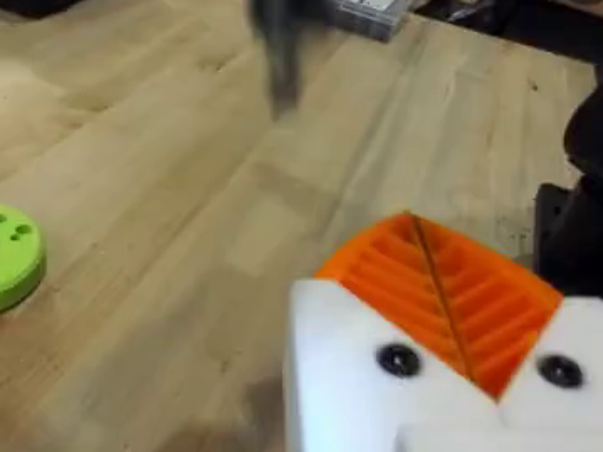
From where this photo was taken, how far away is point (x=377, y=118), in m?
0.621
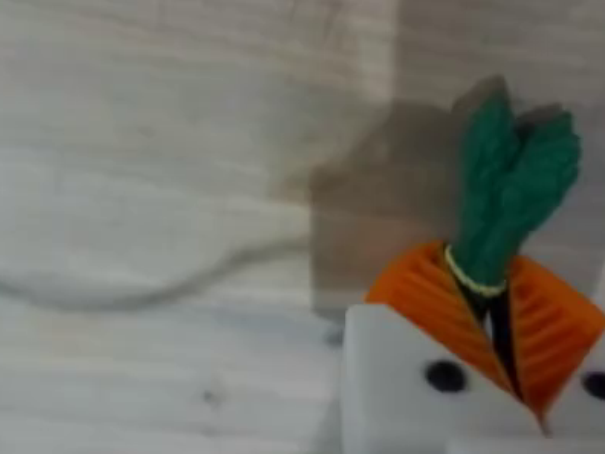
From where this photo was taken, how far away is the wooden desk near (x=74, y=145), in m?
0.175
